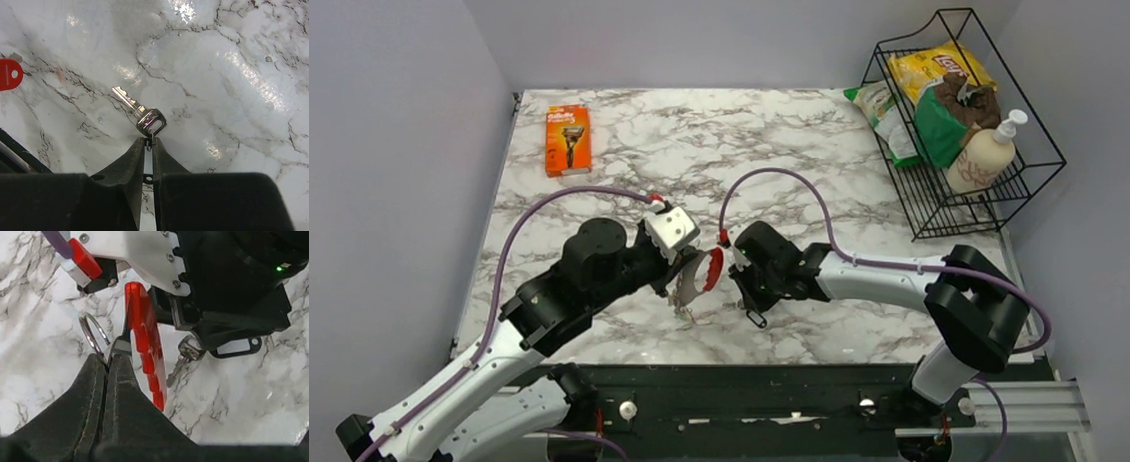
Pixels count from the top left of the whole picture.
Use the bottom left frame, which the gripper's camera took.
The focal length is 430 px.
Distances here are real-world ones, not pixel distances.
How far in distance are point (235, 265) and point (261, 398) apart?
171mm

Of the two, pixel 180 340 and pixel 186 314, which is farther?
pixel 180 340

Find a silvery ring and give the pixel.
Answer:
[90,336]

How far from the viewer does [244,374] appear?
0.39 meters

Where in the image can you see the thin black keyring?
(235,347)

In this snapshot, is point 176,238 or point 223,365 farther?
point 223,365

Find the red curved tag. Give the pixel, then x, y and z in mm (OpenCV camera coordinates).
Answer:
(145, 343), at (-5, -2, 212)

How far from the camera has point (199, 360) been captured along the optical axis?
1.288 feet

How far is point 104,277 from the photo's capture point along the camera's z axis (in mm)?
241

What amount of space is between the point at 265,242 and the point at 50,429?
17.7 centimetres

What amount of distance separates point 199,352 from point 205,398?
0.04 metres

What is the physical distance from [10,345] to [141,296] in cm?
24.6

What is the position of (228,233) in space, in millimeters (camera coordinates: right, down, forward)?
(42, -64, 240)

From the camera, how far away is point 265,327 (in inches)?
11.31

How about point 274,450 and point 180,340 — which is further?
point 180,340

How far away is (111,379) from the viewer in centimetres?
11.8

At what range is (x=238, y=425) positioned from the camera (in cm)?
37.7

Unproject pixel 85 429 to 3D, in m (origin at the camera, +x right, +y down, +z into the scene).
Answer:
(-0.013, 0.016, 0.084)

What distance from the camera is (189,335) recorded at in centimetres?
39.2

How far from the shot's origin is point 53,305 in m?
0.41
